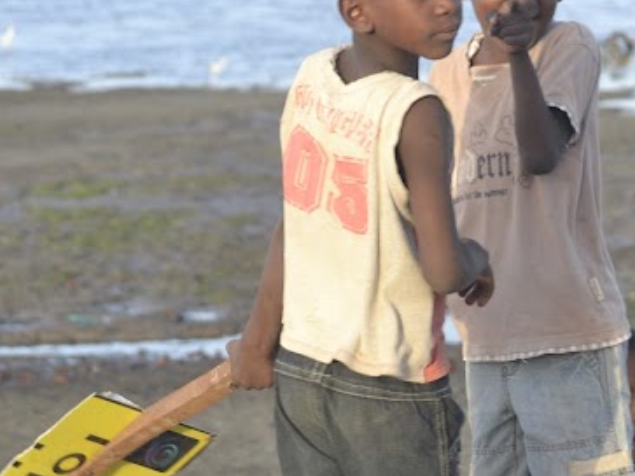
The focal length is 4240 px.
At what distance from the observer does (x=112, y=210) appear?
24.8 metres

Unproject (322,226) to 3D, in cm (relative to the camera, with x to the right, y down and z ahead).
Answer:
(1, -2, 715)

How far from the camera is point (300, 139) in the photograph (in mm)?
7223

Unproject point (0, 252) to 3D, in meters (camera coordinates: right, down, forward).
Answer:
(-1.68, 0.08, 22.63)

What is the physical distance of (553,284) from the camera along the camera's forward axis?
7923 millimetres

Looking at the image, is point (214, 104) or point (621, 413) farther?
point (214, 104)

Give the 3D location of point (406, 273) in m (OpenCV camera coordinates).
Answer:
(0.15, 0.06, 7.11)

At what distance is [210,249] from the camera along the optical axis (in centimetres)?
2253

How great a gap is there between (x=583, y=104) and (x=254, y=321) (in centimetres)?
90

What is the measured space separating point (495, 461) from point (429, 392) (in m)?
1.06

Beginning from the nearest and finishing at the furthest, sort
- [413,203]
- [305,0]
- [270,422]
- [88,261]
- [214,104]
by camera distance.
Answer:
1. [413,203]
2. [270,422]
3. [88,261]
4. [214,104]
5. [305,0]

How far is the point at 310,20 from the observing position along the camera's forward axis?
45.1 meters

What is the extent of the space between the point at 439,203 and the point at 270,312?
55 centimetres

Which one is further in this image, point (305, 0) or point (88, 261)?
point (305, 0)

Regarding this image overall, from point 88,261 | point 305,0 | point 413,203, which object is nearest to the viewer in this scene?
point 413,203

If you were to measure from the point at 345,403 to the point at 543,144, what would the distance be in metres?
0.77

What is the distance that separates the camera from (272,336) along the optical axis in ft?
24.3

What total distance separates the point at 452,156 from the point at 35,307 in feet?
43.6

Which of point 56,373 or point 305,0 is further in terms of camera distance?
point 305,0

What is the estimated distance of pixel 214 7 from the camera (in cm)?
4846

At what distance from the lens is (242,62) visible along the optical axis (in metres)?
39.3

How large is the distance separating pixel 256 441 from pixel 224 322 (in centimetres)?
409

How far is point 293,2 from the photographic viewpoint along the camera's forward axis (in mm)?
48585
